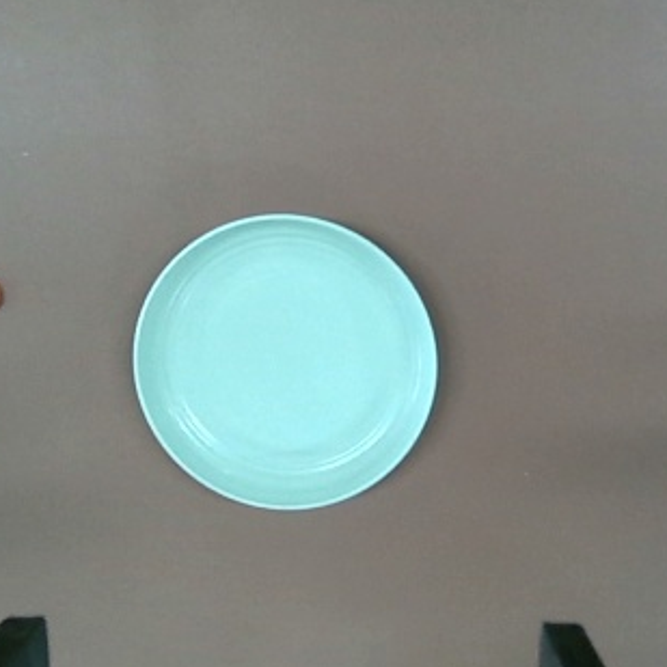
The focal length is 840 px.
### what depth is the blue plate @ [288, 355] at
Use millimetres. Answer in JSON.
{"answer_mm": 561}

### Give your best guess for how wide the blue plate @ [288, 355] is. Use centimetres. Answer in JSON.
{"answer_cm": 19.7}

